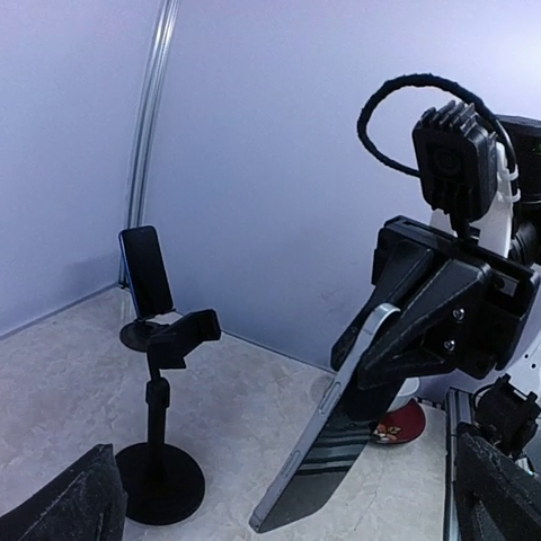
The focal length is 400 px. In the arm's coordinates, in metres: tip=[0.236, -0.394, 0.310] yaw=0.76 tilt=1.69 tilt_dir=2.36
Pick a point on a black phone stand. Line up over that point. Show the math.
Black phone stand: at (162, 479)
Spot straight below the gripper: below the picture
Offset right in the picture ≈ -0.080 m
Offset up in the picture ≈ 0.215 m
Picture right, in the arm's axes = (cos(yaw), sin(yaw)) = (cos(0.76), sin(0.76)) = (0.725, 0.689)
Picture up, in the arm's axes = (-sin(yaw), cos(yaw)) = (-0.689, 0.725)
Move = offset right × picture right + offset up × picture up = -0.080 × (0.725, 0.689) + 0.215 × (-0.689, 0.725) = (-0.206, 0.101) m
Goal = tip + move = (0.236, -0.394) + (-0.206, 0.101) = (0.030, -0.293) m
Distance to move = √((-0.206)² + 0.101²) = 0.229 m
Already lined up (within 0.02 m)? 0.229 ≥ 0.02, so no
